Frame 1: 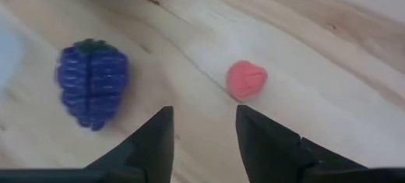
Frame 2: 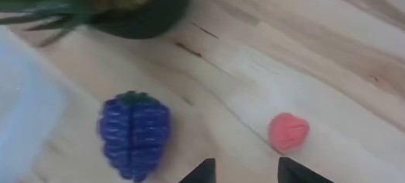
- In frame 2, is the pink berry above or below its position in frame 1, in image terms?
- Below
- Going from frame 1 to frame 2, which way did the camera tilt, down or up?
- Up
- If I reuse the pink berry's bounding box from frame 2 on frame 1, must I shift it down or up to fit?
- Up
